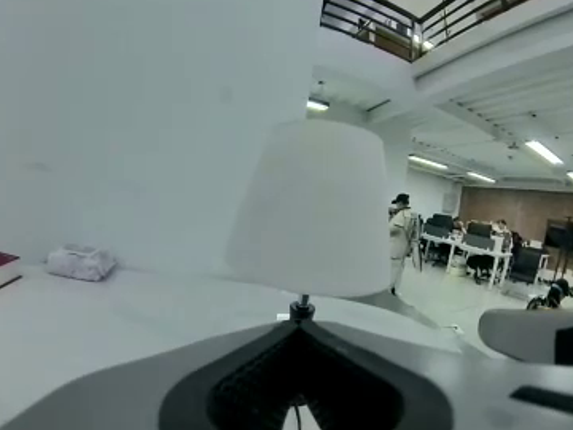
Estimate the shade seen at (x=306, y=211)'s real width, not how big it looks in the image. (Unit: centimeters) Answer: ~16.9cm
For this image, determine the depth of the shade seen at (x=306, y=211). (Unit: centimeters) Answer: ~23.6cm
